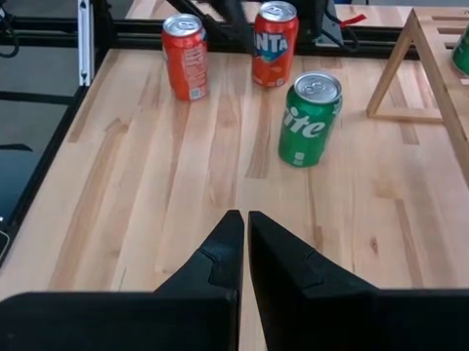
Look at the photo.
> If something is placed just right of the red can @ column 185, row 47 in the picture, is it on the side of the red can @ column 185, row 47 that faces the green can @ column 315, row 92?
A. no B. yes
B
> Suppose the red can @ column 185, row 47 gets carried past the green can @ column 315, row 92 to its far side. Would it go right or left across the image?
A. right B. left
A
